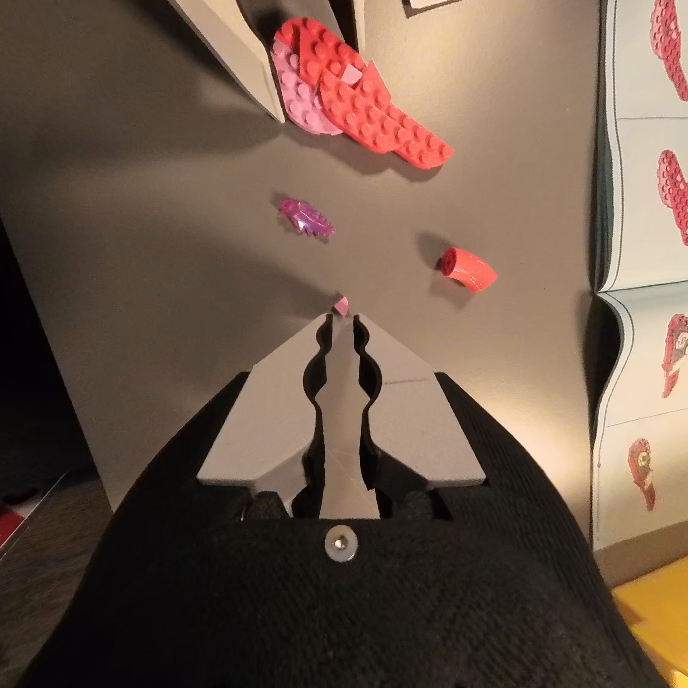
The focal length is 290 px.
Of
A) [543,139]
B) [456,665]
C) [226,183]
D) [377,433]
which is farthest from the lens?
[543,139]

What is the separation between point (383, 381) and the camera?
3.63 inches

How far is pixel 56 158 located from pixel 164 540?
163 mm

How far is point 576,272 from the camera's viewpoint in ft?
0.59

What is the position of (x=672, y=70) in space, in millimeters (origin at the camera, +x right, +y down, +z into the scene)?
(194, -162, 171)

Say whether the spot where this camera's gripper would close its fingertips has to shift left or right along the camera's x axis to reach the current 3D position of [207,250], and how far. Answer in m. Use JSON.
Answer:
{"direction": "left", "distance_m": 0.066}

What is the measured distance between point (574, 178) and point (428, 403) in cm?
18.3

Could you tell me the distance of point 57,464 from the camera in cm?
23.9

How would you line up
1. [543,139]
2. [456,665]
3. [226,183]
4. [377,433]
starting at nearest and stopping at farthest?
[456,665], [377,433], [226,183], [543,139]

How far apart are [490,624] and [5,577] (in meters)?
1.30

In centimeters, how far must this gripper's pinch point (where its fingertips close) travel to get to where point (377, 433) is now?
8.7

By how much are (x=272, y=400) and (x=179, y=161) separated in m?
0.12

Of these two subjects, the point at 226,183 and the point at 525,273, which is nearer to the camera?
the point at 226,183

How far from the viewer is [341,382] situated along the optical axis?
0.531 ft

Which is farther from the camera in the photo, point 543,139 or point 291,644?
point 543,139

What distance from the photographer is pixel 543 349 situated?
0.18 m

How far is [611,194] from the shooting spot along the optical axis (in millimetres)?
168

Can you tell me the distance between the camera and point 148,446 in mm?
147

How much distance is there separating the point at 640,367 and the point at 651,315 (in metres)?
0.03

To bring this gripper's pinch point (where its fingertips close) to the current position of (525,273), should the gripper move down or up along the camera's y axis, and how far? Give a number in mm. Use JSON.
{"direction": "up", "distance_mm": 29}

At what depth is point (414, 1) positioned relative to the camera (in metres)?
0.14

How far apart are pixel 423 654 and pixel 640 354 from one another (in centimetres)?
22.4

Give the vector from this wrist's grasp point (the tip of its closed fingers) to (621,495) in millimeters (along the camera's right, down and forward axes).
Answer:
(203, 124, 58)

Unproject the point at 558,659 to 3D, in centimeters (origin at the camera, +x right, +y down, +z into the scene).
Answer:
(2.9, 4.2, 3.8)

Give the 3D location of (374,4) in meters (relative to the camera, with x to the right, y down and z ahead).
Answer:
(0.015, -0.163, 0.139)

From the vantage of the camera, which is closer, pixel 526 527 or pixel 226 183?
pixel 526 527

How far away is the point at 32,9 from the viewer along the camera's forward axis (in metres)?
0.12
